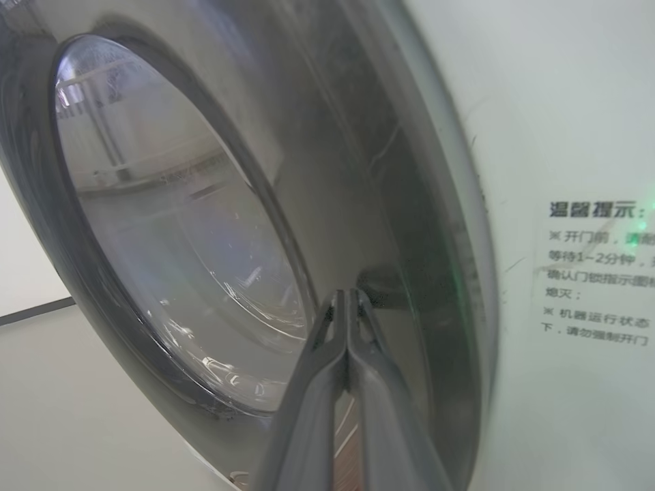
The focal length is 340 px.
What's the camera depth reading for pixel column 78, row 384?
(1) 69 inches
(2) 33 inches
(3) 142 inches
(2) 33 inches
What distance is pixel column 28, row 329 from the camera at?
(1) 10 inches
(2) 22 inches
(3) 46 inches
(3) 46 inches
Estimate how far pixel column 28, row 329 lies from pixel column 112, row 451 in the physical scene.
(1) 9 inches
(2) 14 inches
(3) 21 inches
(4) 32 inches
(4) 32 inches
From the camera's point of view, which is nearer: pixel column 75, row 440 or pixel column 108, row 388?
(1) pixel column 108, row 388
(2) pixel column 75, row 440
(2) pixel column 75, row 440
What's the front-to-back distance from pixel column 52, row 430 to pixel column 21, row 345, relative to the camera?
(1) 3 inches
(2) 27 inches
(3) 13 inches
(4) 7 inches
(3) 13 inches
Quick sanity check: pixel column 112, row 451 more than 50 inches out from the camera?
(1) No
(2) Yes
(1) No
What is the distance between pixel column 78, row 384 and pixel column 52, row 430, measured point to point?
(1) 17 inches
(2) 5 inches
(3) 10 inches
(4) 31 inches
(2) 5 inches
